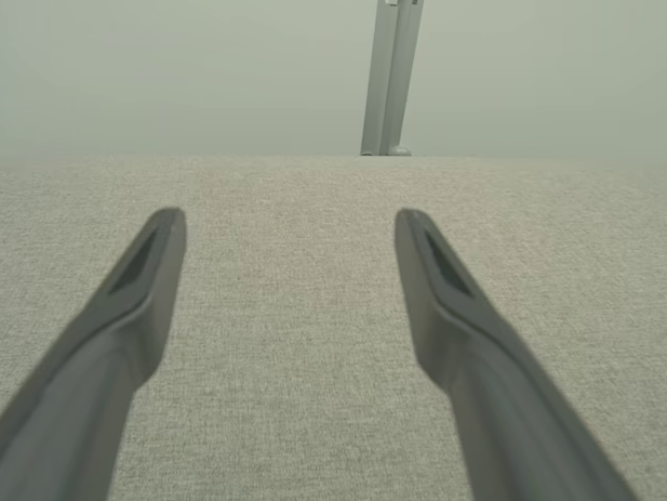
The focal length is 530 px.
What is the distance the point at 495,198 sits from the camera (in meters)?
0.44

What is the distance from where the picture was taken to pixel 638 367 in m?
0.30

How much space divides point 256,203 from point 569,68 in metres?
0.66

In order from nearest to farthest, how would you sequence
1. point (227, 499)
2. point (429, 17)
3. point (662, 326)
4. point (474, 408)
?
point (474, 408) < point (227, 499) < point (662, 326) < point (429, 17)

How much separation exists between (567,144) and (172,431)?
0.86 m

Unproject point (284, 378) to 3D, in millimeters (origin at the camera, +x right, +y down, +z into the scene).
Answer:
(-24, 62, 266)

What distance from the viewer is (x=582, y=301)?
1.108 feet

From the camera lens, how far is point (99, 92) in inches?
28.35

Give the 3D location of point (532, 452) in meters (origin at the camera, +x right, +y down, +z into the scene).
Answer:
(0.023, 0.024, 0.068)

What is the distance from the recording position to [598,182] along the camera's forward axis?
50.3 cm

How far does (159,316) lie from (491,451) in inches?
2.02

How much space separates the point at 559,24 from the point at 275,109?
446 millimetres

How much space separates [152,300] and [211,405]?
0.18 meters

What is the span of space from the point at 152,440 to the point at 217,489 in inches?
1.43

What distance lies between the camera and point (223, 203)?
396 mm

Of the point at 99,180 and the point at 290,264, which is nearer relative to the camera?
the point at 290,264

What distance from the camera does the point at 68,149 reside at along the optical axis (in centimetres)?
75.7

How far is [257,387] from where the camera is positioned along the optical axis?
26.0 cm

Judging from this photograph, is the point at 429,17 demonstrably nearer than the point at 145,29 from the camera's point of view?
No

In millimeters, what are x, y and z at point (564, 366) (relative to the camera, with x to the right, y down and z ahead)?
(119, 59, 294)

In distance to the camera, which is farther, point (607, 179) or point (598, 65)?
point (598, 65)

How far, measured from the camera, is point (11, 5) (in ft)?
2.08

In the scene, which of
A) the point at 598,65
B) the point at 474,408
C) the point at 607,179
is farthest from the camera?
the point at 598,65
